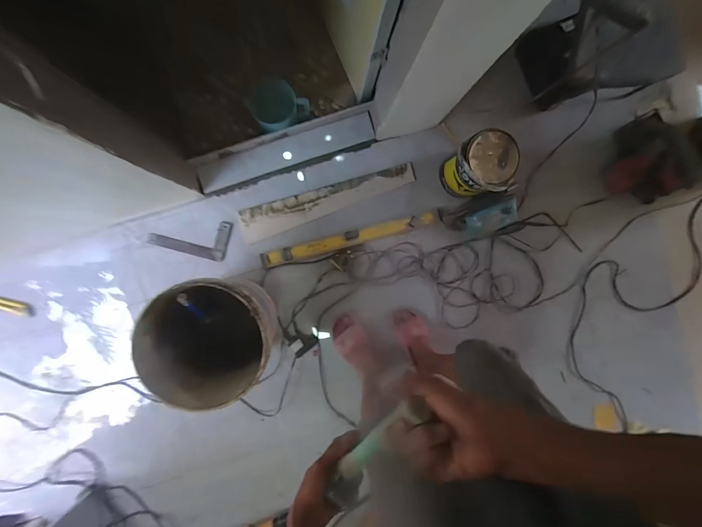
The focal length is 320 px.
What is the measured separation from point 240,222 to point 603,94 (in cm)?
132.7

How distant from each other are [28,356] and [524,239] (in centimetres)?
195.3

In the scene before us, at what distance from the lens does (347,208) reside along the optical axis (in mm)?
1111

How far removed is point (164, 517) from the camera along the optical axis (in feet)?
3.668

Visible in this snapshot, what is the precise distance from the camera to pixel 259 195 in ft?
3.492

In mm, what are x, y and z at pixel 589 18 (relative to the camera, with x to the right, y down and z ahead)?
(680, -698, 915)

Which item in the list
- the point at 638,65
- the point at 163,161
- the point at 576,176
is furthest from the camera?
the point at 576,176

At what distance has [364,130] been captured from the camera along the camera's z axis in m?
1.049

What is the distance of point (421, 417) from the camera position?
311 millimetres

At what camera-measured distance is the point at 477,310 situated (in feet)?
3.827

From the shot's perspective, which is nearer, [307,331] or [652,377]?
[307,331]

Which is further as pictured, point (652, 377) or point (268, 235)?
point (652, 377)

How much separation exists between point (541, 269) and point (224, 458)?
4.405 ft

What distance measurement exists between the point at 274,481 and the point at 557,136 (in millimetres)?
1554

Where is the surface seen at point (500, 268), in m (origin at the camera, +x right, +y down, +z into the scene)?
(0.542, 0.018, 1.169)

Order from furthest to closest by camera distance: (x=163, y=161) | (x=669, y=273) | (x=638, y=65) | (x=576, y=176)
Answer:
(x=669, y=273), (x=576, y=176), (x=638, y=65), (x=163, y=161)

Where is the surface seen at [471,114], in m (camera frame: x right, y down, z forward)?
(0.415, -0.514, 1.106)

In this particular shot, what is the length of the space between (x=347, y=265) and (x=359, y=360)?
1.065 feet

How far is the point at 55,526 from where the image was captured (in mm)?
911

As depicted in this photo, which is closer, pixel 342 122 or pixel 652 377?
pixel 342 122

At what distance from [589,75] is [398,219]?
0.692 meters

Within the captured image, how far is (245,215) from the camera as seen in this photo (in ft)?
3.478

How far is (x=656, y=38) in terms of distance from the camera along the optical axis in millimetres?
872
